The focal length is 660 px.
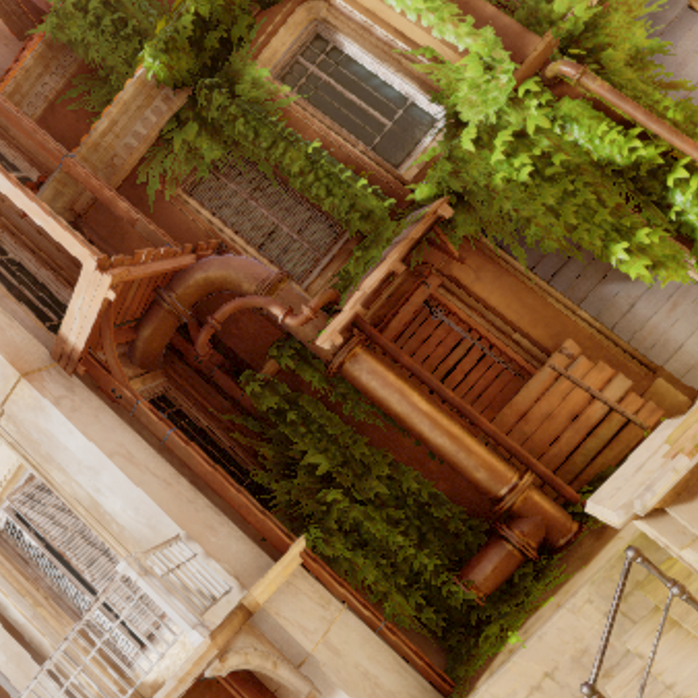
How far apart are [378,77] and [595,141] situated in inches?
136

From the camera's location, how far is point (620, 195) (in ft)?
32.9

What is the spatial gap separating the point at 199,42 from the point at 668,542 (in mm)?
9543

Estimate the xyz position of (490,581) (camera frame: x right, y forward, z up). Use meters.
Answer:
(1.74, 8.30, -2.95)

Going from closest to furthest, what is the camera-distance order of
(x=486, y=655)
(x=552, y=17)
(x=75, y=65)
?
(x=486, y=655)
(x=552, y=17)
(x=75, y=65)

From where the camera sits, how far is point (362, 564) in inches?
323

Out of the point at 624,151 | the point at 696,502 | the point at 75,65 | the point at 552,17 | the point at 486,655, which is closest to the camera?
the point at 696,502

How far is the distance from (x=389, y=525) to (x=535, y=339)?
3.34 metres

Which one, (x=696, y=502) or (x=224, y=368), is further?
(x=224, y=368)

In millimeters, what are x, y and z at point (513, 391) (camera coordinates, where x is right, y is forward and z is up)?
(2267, 9834, -673)

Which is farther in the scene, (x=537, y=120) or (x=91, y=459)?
(x=537, y=120)

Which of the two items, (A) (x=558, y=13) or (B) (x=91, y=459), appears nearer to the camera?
(B) (x=91, y=459)

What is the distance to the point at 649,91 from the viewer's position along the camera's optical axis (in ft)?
33.7

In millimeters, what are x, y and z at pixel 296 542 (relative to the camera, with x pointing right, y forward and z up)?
(-653, 7752, -2358)

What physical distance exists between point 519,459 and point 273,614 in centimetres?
383

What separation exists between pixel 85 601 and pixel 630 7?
11084mm

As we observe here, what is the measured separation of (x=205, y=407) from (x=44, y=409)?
275cm

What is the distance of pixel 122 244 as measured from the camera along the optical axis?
10.3 meters

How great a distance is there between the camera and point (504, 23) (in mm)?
10352

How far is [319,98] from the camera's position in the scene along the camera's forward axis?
11217 millimetres

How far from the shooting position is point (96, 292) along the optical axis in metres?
7.71

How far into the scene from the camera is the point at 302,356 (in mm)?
9403

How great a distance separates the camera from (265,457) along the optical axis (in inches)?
380
